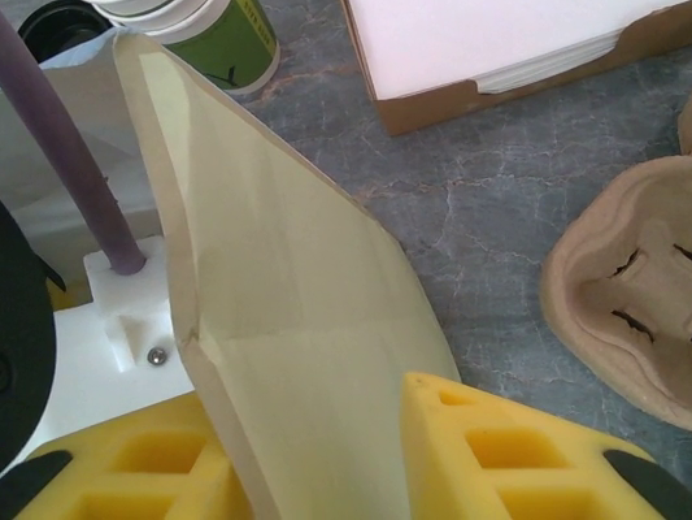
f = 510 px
(1) How far ahead of the fingertips, along the approach axis, is the black lid at (65, 22)?
Solution: 33.9 cm.
(2) Left/right offset of the paper bag at (299, 416) with respect to the end effector?
Solution: 0.6 cm to the left.
(3) What lateral and vertical jog brings the TCP onto the line toward the black lid at (65, 22)?
Solution: 20.5 cm to the left, 2.8 cm up.
